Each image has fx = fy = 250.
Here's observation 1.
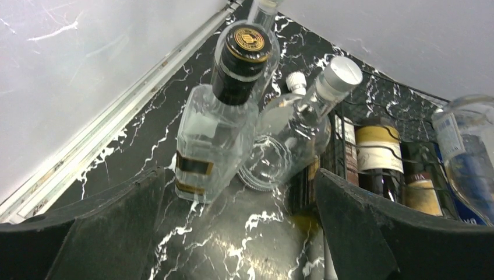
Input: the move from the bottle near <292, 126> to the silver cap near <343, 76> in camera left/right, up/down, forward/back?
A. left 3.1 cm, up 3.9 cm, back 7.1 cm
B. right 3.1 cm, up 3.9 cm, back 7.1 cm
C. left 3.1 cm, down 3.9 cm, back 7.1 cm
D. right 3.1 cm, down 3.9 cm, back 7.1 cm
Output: B. right 3.1 cm, up 3.9 cm, back 7.1 cm
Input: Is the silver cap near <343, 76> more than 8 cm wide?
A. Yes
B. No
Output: B. No
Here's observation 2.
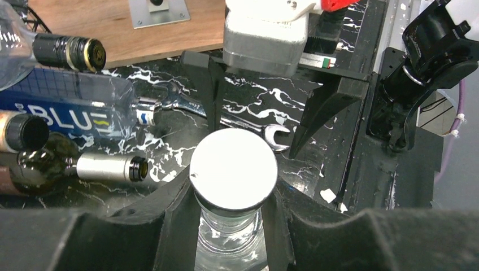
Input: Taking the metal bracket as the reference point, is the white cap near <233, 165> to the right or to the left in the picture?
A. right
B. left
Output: A. right
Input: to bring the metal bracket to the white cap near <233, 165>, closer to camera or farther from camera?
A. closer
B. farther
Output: A. closer
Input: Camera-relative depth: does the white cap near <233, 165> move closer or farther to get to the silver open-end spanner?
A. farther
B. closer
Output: A. farther
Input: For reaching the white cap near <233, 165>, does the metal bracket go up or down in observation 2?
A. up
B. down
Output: B. down
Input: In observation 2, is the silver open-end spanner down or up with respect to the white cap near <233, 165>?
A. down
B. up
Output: B. up
